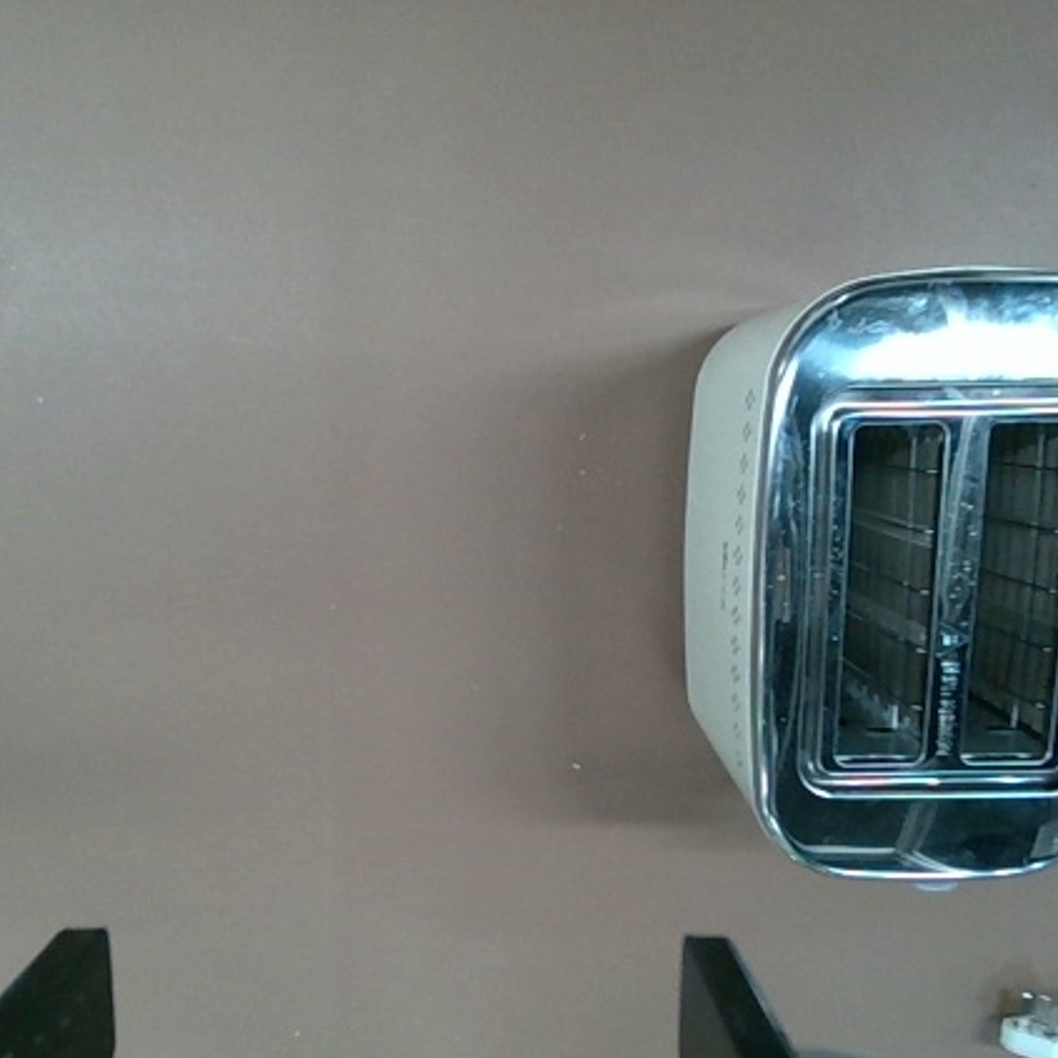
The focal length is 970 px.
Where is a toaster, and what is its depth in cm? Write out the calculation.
Pixel: (921, 488)
Opposite edges: (899, 875), (933, 271)
Span in the image = sqrt((933 - 899)^2 + (875 - 271)^2) = 605 px
Real span: about 24.9 cm
Depth = focal length * real span / span in the image = 970 * 24.9 / 605 = 39.9 cm
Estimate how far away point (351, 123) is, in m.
0.527
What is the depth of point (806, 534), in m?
0.384
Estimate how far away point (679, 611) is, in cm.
57.5
